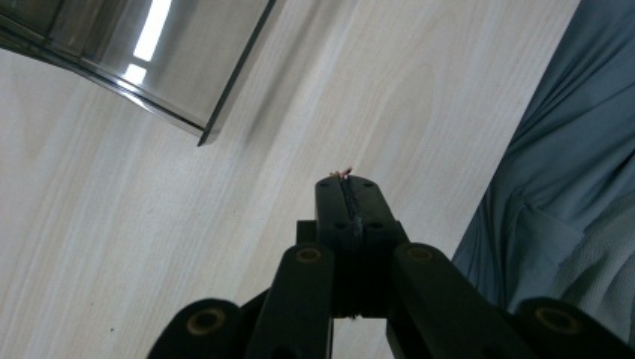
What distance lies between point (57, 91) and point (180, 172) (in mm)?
78

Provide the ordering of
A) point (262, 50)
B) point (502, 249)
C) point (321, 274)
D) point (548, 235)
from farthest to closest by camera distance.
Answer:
point (502, 249) > point (548, 235) > point (262, 50) > point (321, 274)

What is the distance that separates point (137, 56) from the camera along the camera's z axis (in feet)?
0.569

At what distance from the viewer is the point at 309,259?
0.242 feet

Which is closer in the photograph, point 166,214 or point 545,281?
point 166,214

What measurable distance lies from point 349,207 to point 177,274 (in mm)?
139

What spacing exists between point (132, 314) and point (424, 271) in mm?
192

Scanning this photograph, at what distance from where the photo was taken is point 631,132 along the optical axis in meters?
0.233

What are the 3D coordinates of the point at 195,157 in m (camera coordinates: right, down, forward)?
(-0.068, -0.012, 0.181)

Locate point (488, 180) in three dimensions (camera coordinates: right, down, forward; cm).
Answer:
(10.0, 0.0, 18.8)

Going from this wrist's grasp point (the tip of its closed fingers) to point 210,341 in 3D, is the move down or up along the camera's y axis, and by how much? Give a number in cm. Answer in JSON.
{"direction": "down", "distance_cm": 1.8}

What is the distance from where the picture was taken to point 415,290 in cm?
6.1

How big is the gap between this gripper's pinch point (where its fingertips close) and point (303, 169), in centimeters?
7.4

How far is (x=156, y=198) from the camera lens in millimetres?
183

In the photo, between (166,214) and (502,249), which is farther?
(502,249)

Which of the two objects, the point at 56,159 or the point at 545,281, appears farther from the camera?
the point at 545,281

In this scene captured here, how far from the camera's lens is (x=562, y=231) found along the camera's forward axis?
21.2 centimetres

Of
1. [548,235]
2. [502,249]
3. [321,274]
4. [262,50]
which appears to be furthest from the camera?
[502,249]

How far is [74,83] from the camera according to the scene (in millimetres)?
174

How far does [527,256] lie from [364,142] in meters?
0.150

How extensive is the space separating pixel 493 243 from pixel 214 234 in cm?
21.9

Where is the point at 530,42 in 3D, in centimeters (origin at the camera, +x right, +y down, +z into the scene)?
(11.9, -7.7, 17.9)

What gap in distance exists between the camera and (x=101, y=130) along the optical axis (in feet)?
0.583

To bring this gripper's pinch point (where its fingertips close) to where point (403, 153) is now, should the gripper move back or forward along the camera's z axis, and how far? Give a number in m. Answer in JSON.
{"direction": "forward", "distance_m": 0.071}

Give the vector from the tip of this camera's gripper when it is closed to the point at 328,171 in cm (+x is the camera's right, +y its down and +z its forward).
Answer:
(-0.3, -1.2, 7.1)

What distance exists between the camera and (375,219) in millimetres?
87

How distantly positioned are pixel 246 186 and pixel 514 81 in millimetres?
162
